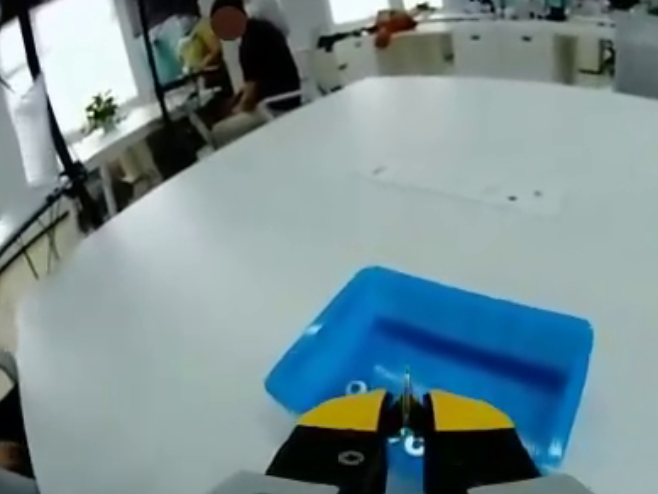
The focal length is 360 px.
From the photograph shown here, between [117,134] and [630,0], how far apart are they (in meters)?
6.012

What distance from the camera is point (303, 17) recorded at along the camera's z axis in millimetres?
3424

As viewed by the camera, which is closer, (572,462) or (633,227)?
(572,462)

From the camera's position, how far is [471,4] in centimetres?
472.1

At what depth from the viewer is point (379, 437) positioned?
76mm

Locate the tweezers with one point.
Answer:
(405, 395)

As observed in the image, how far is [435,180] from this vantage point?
442mm

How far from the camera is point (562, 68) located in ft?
6.385

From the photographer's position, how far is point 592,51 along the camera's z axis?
2.694m

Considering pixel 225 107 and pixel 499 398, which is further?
pixel 225 107

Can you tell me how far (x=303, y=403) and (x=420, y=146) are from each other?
1.459 ft

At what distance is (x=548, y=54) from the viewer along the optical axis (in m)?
1.768

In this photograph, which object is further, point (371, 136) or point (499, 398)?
point (371, 136)

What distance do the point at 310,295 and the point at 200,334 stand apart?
117 mm

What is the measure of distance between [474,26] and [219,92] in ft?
6.072

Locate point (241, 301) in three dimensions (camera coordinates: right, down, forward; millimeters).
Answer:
(-90, 56, 352)

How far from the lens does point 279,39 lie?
1.826 m

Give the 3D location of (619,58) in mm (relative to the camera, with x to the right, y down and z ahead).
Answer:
(1058, -707, 862)

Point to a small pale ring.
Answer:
(352, 386)
